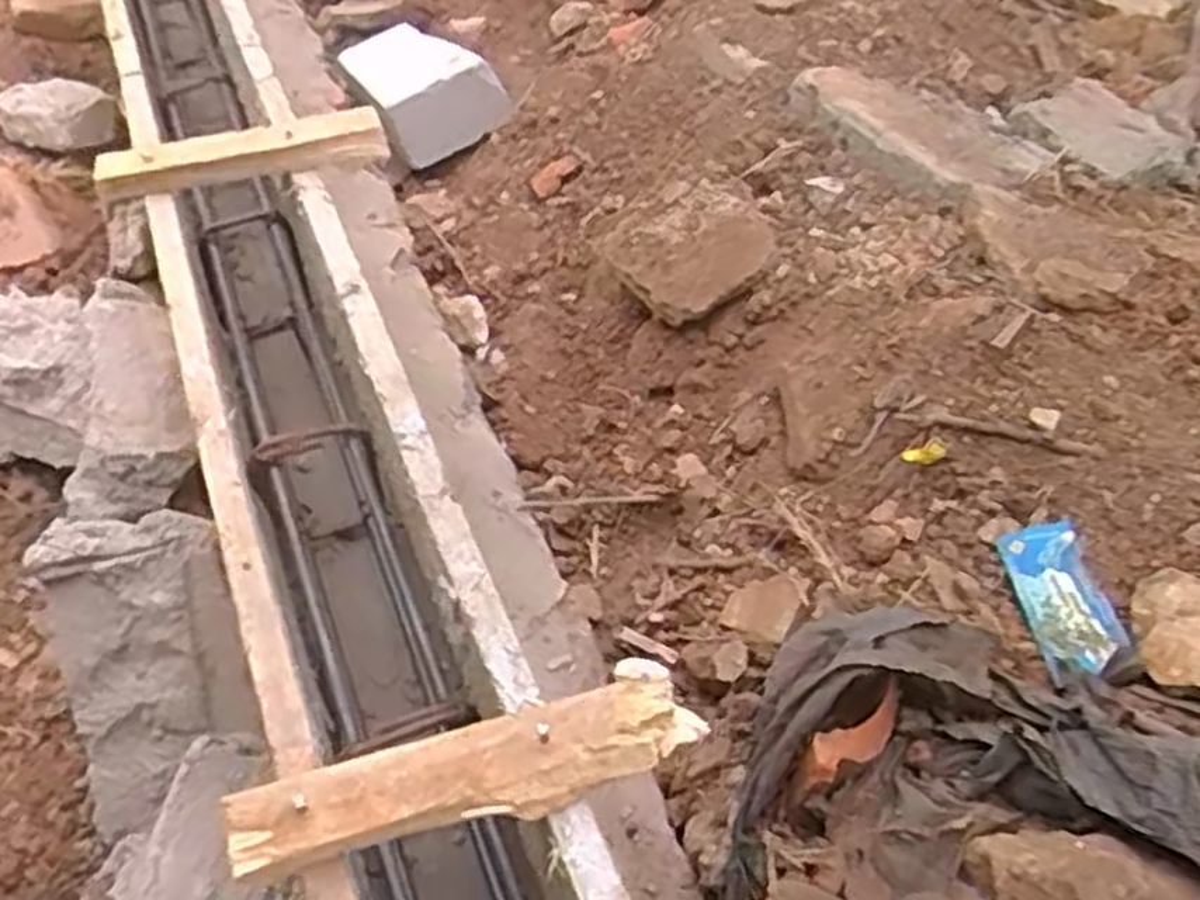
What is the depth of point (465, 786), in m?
0.384
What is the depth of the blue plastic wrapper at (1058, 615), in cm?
57.0
